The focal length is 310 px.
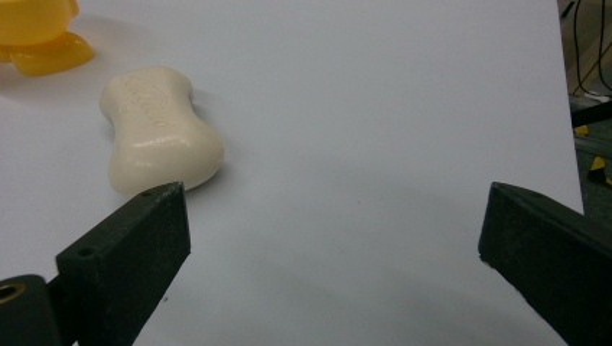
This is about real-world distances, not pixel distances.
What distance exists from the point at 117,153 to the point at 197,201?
0.040m

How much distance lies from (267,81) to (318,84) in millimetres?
36

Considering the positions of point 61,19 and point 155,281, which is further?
point 61,19

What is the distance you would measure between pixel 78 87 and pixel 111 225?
21.0cm

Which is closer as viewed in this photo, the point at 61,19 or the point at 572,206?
the point at 572,206

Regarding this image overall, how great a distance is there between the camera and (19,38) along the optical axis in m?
0.210

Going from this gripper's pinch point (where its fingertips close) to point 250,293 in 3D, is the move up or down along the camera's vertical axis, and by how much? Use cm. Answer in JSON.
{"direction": "down", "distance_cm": 4.0}

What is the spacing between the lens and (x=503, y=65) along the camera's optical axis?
23.8 centimetres

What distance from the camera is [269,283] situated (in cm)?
12.3

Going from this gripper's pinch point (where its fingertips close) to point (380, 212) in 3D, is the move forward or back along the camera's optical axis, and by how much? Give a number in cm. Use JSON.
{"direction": "forward", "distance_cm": 3.4}

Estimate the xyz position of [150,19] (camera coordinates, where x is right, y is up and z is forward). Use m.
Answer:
(-0.149, 0.148, 0.301)

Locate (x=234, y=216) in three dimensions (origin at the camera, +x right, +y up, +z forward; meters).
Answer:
(-0.033, -0.020, 0.145)

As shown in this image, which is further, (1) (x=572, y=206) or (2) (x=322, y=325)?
(1) (x=572, y=206)

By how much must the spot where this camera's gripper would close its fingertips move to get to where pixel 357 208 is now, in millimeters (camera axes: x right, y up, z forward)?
(16, -10, 35)

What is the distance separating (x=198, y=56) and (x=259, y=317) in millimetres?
210

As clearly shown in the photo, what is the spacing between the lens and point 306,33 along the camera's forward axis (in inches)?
10.88

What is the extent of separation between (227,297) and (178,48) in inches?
8.66

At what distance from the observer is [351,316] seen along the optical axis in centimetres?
11.5

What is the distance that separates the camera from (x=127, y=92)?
0.162 meters

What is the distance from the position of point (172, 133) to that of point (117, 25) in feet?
0.745

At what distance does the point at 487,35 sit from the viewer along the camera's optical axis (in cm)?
27.5

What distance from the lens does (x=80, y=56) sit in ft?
0.790

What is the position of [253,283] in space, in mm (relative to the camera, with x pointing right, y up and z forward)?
(-21, -44, 123)

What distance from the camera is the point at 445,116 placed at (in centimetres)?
19.5

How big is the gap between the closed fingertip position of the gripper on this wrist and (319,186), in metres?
0.045

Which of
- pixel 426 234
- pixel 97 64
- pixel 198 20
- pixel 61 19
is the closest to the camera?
pixel 426 234

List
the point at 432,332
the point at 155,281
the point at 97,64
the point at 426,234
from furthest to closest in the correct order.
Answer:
the point at 97,64 → the point at 426,234 → the point at 432,332 → the point at 155,281
